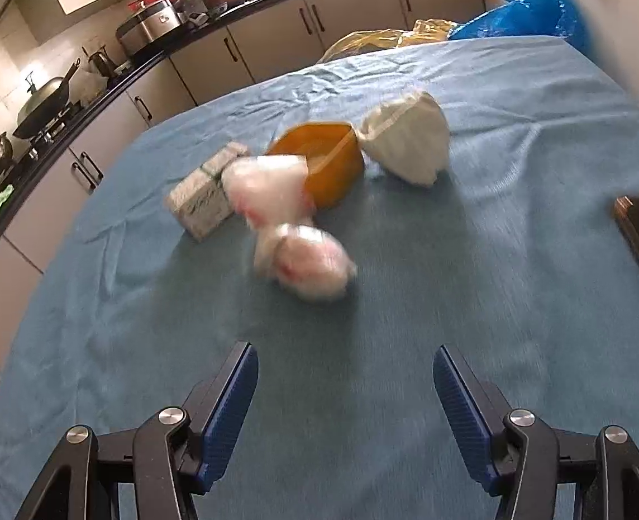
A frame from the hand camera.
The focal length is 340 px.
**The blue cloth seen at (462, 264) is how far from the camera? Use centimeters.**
approx. 16.8 cm

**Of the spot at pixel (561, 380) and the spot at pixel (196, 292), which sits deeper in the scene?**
the spot at pixel (196, 292)

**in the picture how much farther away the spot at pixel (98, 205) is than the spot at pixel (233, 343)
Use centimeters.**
approx. 22.4 cm

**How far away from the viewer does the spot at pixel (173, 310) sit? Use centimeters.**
approx. 22.4 cm

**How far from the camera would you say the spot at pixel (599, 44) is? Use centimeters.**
approx. 33.5 cm

